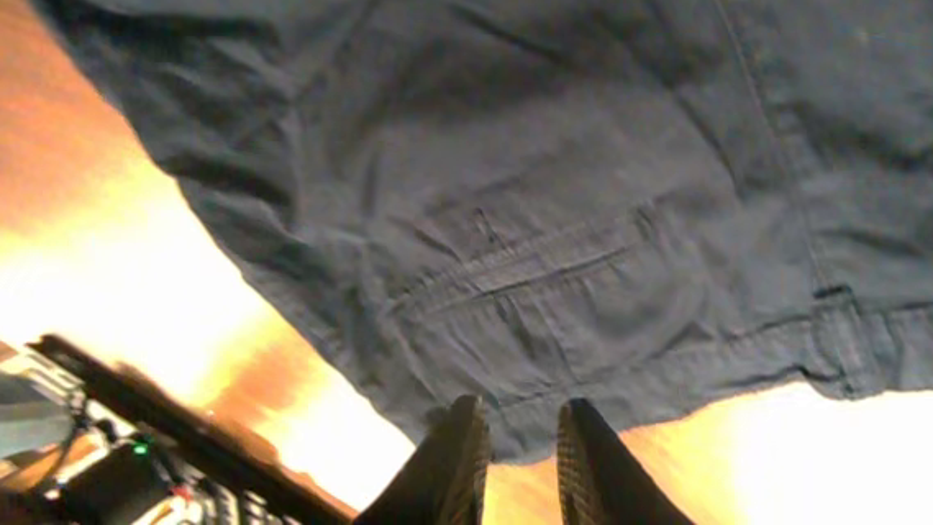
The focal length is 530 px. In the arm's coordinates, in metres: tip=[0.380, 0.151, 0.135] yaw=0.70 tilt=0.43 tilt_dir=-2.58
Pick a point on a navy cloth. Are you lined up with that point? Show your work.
Navy cloth: pixel (628, 171)
Spot straight below the gripper: (668, 197)
Gap right in the picture ≈ -0.017 m
Gap up in the picture ≈ 0.009 m
Picture right, in the arm's axes = (cos(yaw), sin(yaw)) = (cos(0.70), sin(0.70)) = (0.765, 0.644)
Picture up, in the arm's axes = (-sin(yaw), cos(yaw)) = (-0.644, 0.765)
Move = gap right * picture right + gap up * picture up = -0.017 * (0.765, 0.644) + 0.009 * (-0.644, 0.765) = (-0.019, -0.004) m
Target = tip + move = (0.380, 0.151) + (-0.019, -0.004) = (0.361, 0.147) m
Distance to move = sqrt((-0.019)^2 + (-0.004)^2) = 0.019 m
Lined up (within 0.02 m)? 0.019 < 0.02, so yes
